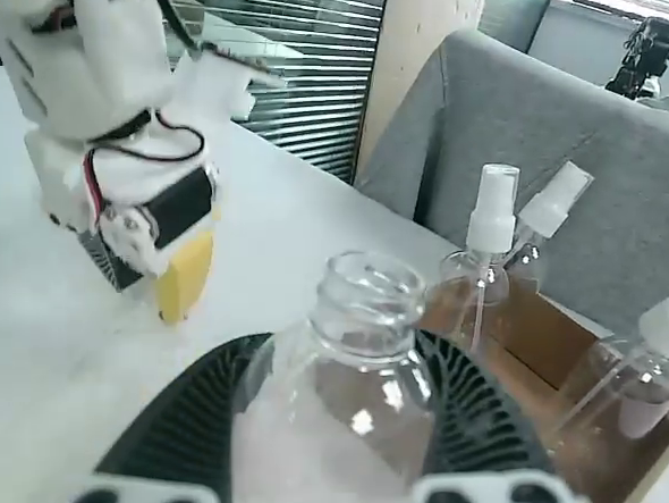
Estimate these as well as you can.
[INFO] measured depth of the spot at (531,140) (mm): 417
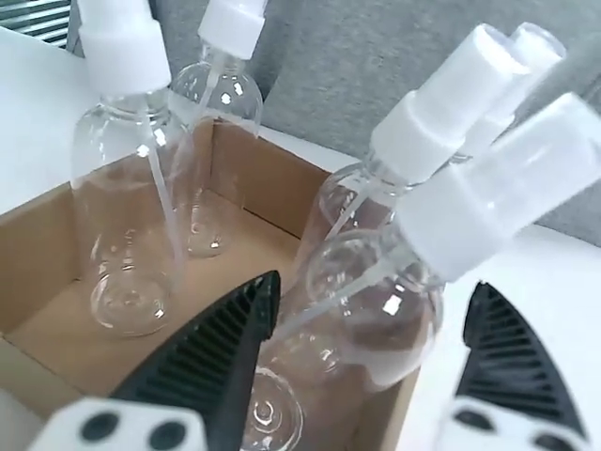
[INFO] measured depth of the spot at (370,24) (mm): 260
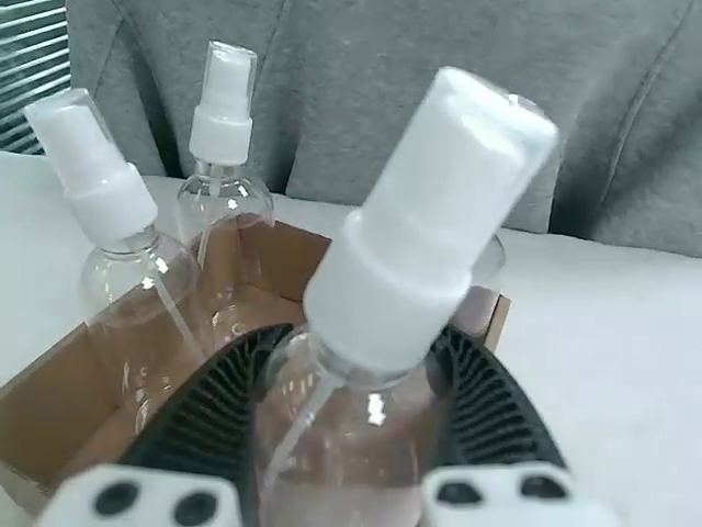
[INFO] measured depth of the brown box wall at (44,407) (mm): 183
